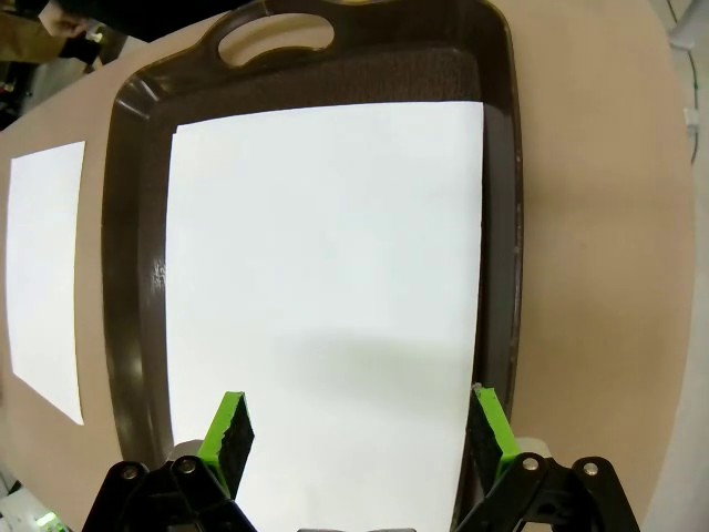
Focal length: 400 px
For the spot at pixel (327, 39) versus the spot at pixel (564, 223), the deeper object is the spot at pixel (327, 39).
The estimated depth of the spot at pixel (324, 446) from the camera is 23 cm.
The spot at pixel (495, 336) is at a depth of 18 cm.
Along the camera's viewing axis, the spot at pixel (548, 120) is 18 cm out.
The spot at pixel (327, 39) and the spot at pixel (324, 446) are 25 cm apart.
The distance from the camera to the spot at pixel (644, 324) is 17 cm.
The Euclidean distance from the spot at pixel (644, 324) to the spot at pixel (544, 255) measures 7 cm.
